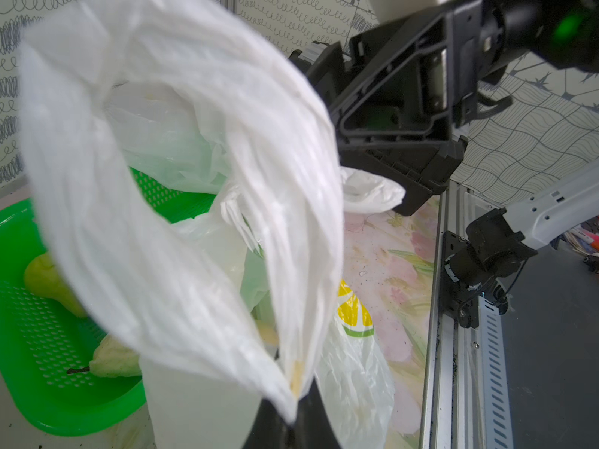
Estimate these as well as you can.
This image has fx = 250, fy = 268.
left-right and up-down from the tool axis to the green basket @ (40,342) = Left: 25.6 cm and down: 13.4 cm.
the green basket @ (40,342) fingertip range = 31.1 cm.
